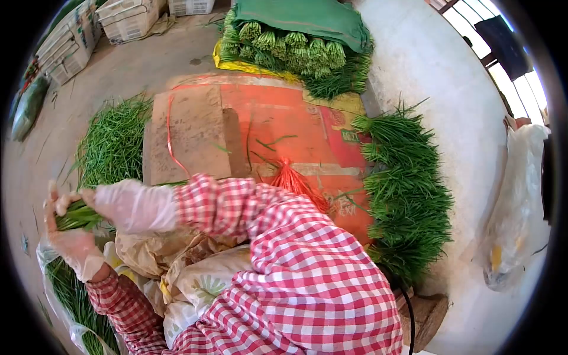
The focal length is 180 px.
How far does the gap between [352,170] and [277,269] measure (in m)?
0.99

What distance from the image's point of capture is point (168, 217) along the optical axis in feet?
0.63

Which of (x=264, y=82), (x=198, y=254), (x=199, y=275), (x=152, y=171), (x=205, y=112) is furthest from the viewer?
(x=264, y=82)

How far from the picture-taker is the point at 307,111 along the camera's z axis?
3.290ft

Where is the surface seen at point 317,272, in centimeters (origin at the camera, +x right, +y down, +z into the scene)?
(3.2, 7.8, 13.4)

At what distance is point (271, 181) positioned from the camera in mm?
851

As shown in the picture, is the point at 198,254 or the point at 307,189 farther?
the point at 307,189

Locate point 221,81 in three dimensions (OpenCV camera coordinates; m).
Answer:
(-0.334, -0.567, 0.902)

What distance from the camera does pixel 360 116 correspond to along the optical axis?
104.6cm

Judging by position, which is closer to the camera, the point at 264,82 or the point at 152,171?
the point at 152,171

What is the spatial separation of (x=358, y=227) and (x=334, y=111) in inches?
28.90

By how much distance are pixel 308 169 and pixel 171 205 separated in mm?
795

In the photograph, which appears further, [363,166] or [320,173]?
[363,166]

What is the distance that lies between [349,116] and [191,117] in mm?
996

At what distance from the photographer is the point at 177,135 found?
1.693 ft

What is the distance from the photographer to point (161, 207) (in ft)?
0.62

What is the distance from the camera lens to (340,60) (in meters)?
0.91

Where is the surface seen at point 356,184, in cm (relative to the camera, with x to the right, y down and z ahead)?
(46.1, 2.8, 101.5)

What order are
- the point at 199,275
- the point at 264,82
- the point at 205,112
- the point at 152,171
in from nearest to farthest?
the point at 199,275, the point at 152,171, the point at 205,112, the point at 264,82

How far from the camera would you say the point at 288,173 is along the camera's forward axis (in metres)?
0.84

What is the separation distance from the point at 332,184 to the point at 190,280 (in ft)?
2.86

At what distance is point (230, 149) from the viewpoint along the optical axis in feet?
2.29

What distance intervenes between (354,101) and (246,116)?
0.82 meters
